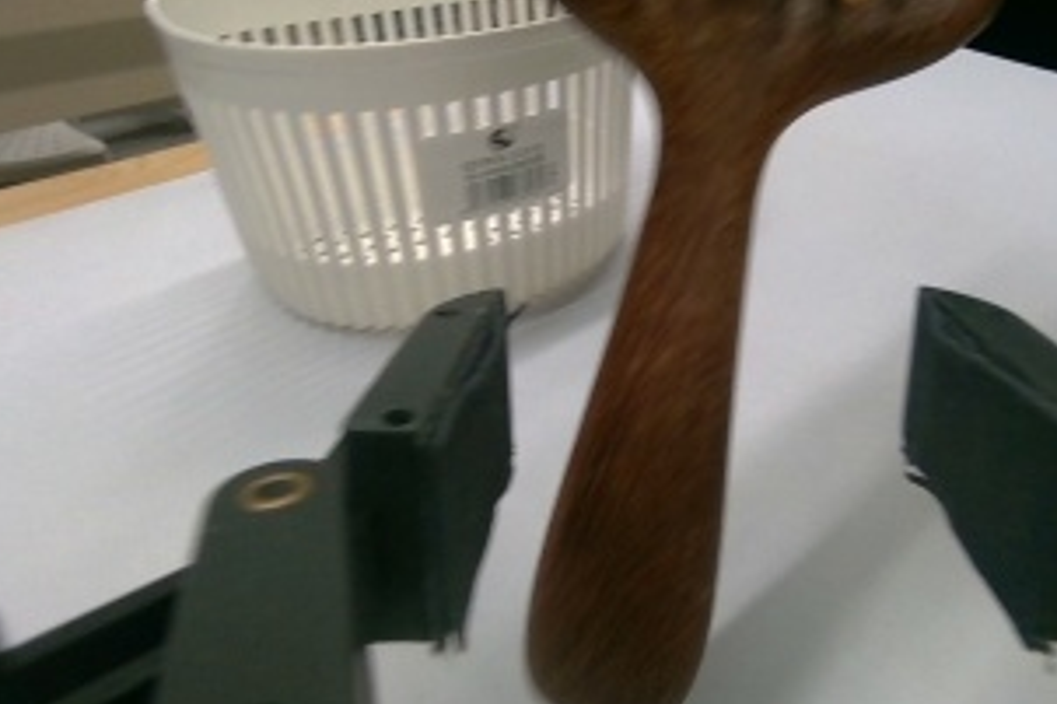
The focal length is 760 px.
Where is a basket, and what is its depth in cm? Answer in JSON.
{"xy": [404, 96], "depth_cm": 20.9}
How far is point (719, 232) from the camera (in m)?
0.117
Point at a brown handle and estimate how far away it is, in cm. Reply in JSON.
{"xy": [628, 572], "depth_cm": 11.3}
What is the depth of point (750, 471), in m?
0.214
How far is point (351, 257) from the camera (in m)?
0.240
